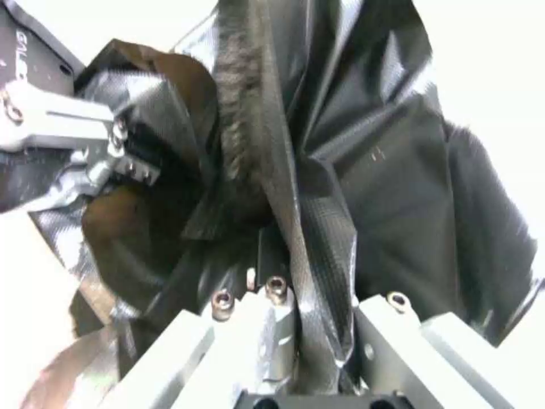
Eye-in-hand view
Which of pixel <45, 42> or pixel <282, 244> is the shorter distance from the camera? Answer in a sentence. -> In the depth comparison of pixel <45, 42> and pixel <282, 244>, the closer one is pixel <282, 244>.
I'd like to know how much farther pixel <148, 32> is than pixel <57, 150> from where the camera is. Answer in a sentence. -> Pixel <148, 32> is more remote from the camera than pixel <57, 150> by 12.5 cm.
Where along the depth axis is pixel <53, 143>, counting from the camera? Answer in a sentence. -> From the lens, pixel <53, 143> is about 12.5 cm away.
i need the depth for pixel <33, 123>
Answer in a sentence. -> The depth of pixel <33, 123> is 11.4 cm.
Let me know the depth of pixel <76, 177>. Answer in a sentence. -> Looking through the camera, pixel <76, 177> is about 14.4 cm away.
